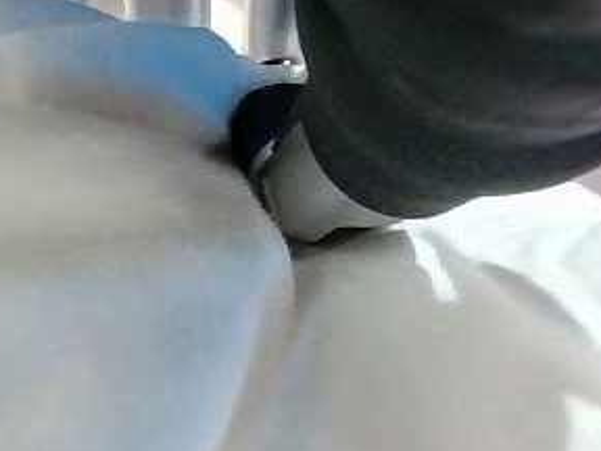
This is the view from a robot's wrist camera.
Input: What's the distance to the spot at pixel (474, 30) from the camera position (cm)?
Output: 6.8
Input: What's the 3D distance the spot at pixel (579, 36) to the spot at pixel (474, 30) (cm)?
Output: 0.9
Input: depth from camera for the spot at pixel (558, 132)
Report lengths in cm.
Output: 8.1
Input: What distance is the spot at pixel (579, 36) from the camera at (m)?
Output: 0.066
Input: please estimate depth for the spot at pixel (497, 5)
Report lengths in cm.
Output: 6.6
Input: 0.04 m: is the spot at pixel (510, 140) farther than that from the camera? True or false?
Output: true
